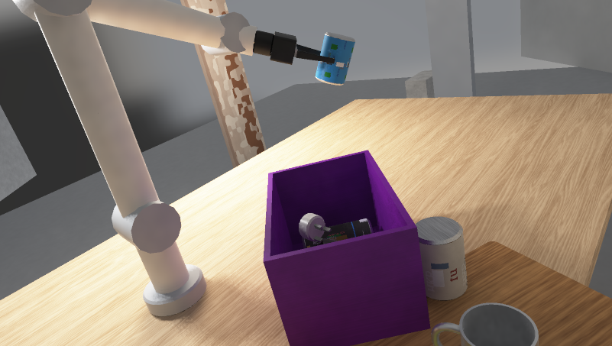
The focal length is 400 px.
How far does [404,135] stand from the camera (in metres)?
1.303

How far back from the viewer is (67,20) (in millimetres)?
564

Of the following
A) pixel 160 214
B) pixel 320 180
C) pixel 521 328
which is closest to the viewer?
pixel 521 328

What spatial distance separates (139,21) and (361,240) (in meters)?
0.524

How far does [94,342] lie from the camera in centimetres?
71.1

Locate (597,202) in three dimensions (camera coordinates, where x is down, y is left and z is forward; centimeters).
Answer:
(5.5, -54.5, 76.5)

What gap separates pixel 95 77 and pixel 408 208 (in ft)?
2.136

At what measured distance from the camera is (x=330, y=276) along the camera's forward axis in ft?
1.746

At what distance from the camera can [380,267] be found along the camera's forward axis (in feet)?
1.744

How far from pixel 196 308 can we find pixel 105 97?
397mm

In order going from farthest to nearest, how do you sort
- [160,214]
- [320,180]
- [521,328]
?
[320,180], [160,214], [521,328]

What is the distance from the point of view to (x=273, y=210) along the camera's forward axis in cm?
66.3

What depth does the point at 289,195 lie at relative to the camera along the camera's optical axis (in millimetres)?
806

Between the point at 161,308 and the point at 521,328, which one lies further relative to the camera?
the point at 161,308

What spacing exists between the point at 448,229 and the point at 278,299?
0.872ft

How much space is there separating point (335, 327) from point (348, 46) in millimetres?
632

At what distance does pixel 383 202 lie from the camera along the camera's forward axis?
0.687 meters

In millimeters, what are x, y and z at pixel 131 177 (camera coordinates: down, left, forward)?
(8, 285, 655)

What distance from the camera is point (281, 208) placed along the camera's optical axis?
2.629 ft

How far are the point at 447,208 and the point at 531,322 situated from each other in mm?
421

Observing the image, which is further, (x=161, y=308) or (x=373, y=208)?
(x=373, y=208)

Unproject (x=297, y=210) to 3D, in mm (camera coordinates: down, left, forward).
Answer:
(76, 17, 819)

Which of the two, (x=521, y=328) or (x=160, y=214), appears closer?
(x=521, y=328)
